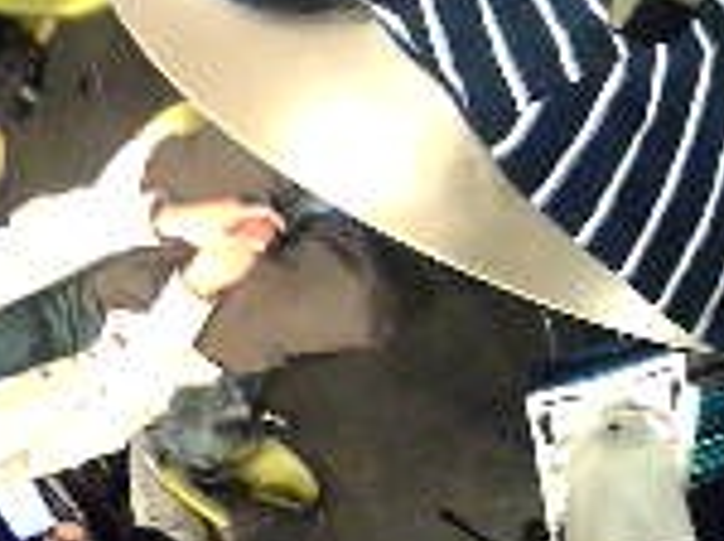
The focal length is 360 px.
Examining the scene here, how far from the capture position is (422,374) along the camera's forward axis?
108.3 centimetres

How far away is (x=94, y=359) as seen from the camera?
482 millimetres

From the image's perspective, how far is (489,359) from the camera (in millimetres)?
1012

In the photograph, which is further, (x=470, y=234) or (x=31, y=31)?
(x=31, y=31)

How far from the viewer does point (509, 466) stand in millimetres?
1048

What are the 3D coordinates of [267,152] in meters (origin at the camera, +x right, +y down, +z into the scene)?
(-0.057, -0.077, 0.222)

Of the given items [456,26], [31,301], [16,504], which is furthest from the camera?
[16,504]

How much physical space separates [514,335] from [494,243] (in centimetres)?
87.3

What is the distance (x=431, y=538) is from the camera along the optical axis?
1.20 m

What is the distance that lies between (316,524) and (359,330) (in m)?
1.35

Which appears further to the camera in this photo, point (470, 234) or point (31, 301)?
point (31, 301)

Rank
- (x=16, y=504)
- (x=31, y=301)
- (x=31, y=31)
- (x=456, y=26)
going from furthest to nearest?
(x=31, y=31)
(x=16, y=504)
(x=31, y=301)
(x=456, y=26)

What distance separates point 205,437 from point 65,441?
0.60 meters

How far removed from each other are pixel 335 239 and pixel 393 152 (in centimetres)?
27.9

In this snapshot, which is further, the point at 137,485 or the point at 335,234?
the point at 137,485

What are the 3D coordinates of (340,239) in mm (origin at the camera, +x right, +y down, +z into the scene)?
(-27, -41, 473)

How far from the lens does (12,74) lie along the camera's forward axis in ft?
3.89

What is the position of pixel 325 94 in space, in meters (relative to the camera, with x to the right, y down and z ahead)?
(-0.017, -0.103, 0.202)

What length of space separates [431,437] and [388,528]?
0.53m

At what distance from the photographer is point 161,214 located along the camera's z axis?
0.46 metres

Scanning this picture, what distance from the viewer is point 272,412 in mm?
1293

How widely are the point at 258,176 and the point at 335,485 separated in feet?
4.17

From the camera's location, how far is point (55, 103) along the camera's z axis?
127.3cm
